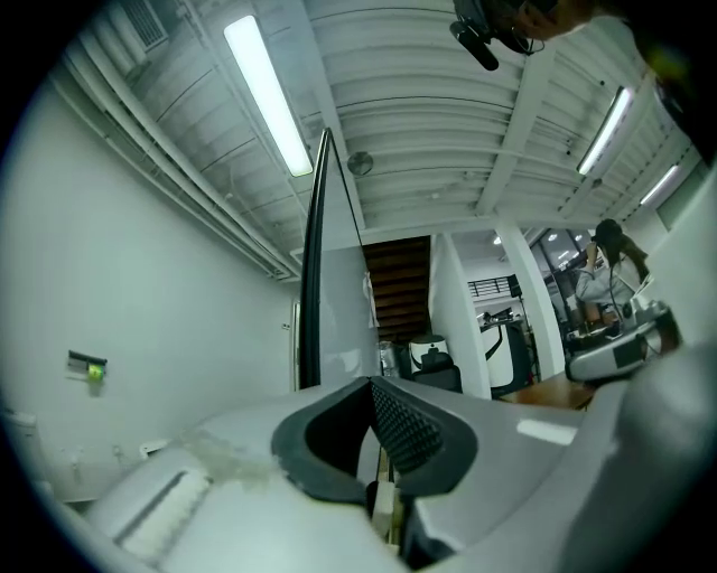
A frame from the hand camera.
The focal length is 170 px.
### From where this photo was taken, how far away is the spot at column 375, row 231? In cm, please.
203.2 centimetres

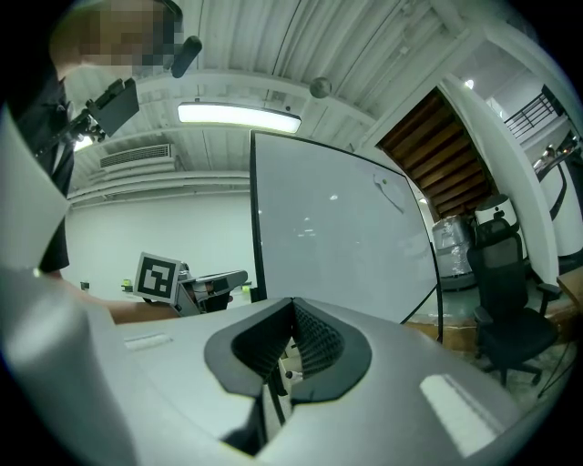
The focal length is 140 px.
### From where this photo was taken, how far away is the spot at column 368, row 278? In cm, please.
45.3 centimetres

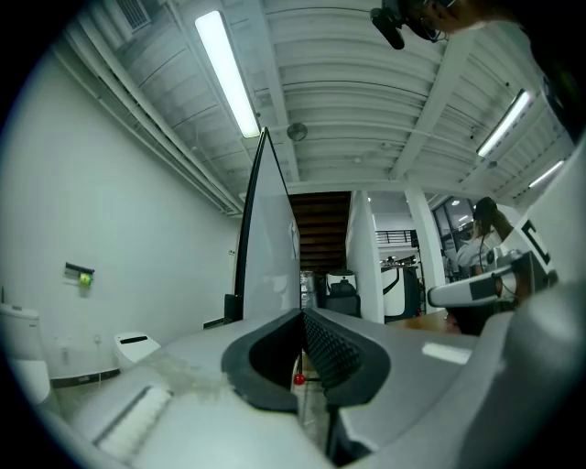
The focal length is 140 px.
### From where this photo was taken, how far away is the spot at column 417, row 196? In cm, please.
178.1 centimetres

